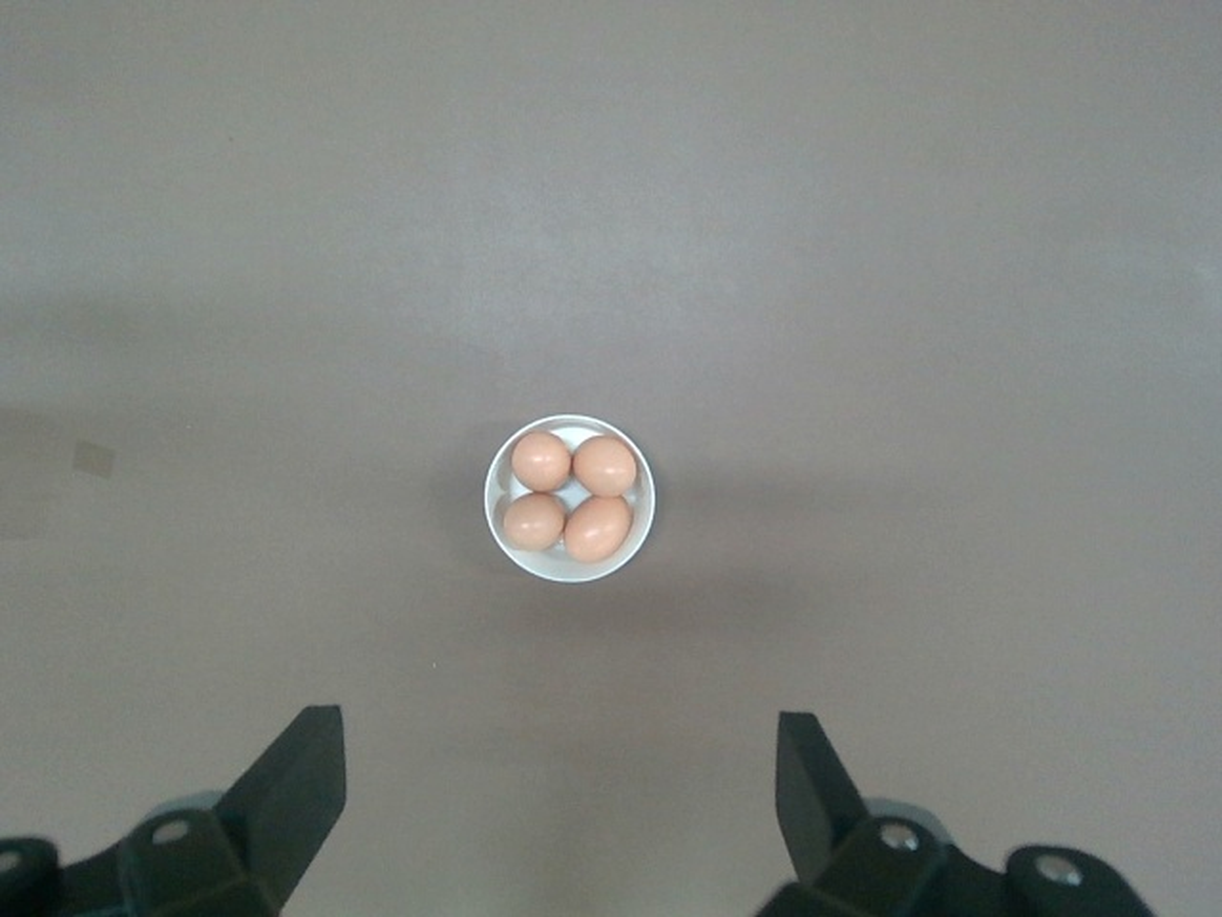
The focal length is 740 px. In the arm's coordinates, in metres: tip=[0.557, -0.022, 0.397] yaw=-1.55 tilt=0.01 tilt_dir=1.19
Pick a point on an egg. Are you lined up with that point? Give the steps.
Egg: at (596, 530)
Spot straight below the gripper: (598, 490)
Gap right in the picture ≈ -0.002 m
Gap up in the picture ≈ -0.029 m
Picture right, in the arm's axes = (cos(yaw), sin(yaw)) = (cos(-1.55), sin(-1.55)) = (0.021, -1.000)
Picture up, in the arm's axes = (-sin(yaw), cos(yaw)) = (1.000, 0.021)
Move = gap right * picture right + gap up * picture up = -0.002 * (0.021, -1.000) + (-0.029) * (1.000, 0.021) = (-0.029, 0.001) m
New position = tip + move = (0.557, -0.022) + (-0.029, 0.001) = (0.528, -0.021) m
Length of the move = sqrt((-0.029)^2 + 0.001^2) = 0.029 m
Lined up (within 0.02 m)? 0.029 >= 0.02, so no
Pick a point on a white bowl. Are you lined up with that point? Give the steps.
White bowl: at (554, 564)
Spot straight below the gripper: (598, 490)
Gap right in the picture ≈ -0.032 m
Gap up in the picture ≈ -0.054 m
Picture right, in the arm's axes = (cos(yaw), sin(yaw)) = (cos(-1.55), sin(-1.55)) = (0.021, -1.000)
Picture up, in the arm's axes = (-sin(yaw), cos(yaw)) = (1.000, 0.021)
Move = gap right * picture right + gap up * picture up = -0.032 * (0.021, -1.000) + (-0.054) * (1.000, 0.021) = (-0.055, 0.031) m
New position = tip + move = (0.557, -0.022) + (-0.055, 0.031) = (0.502, 0.009) m
Length of the move = sqrt((-0.055)^2 + 0.031^2) = 0.063 m
Lined up (within 0.02 m)? 0.063 >= 0.02, so no
